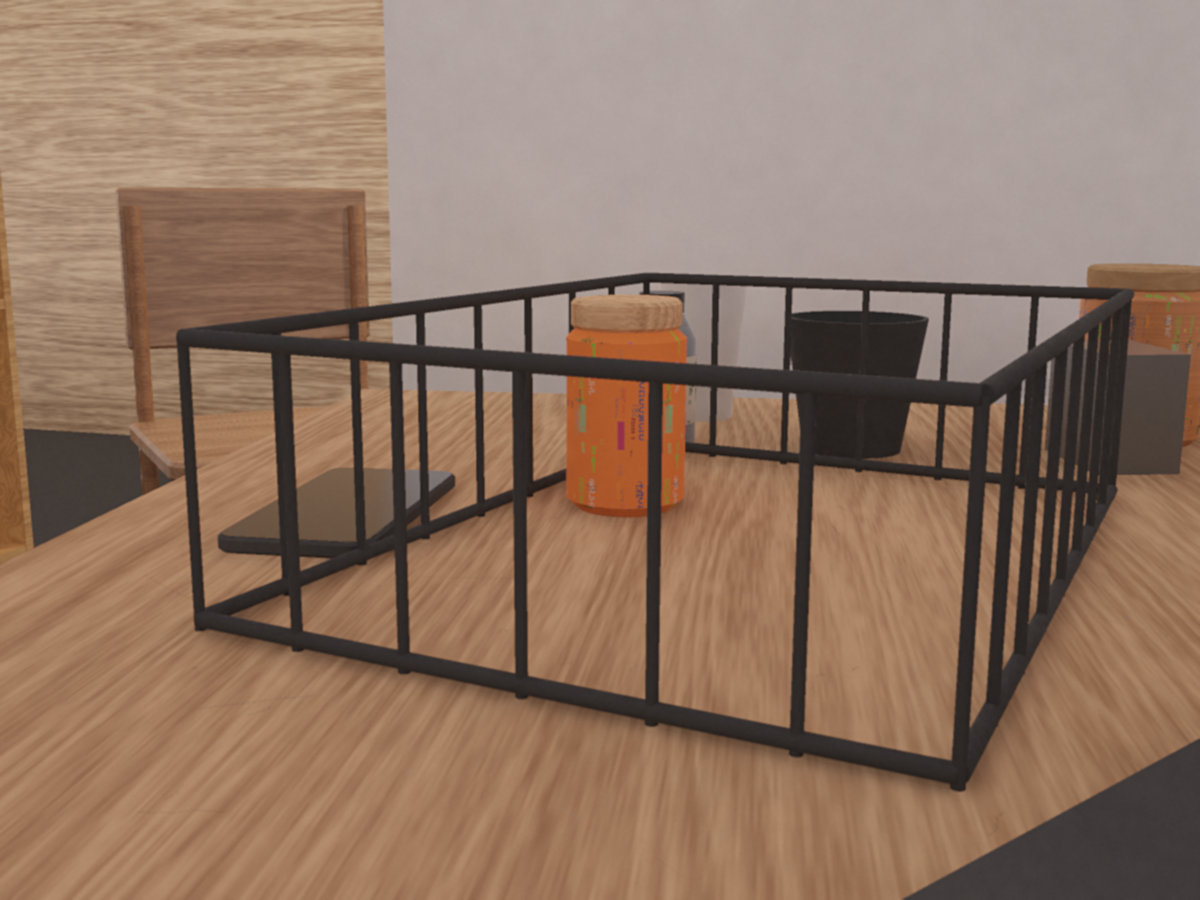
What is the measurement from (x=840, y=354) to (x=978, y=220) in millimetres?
408

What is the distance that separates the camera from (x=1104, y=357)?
0.597 metres

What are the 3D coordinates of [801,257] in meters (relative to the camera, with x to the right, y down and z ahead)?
(0.181, -0.173, 1.143)

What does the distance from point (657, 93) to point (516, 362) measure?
0.794 m

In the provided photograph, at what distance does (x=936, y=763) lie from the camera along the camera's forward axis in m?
0.357

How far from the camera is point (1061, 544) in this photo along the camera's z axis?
20.63 inches

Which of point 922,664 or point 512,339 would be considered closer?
point 922,664

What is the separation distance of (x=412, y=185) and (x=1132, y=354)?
67.5cm

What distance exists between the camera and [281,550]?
52.3 cm

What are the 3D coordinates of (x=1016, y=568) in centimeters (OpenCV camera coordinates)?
(18.6, 5.3, 56.8)

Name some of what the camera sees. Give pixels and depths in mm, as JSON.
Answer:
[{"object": "jar", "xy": [622, 406], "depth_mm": 638}]

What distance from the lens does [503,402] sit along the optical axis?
1.016m

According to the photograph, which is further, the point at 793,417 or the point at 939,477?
the point at 793,417

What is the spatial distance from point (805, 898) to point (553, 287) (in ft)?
1.468

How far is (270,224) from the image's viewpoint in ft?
7.248

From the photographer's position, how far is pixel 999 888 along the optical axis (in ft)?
0.929

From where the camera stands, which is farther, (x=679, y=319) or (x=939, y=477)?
(x=939, y=477)

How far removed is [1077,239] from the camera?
1.110 meters
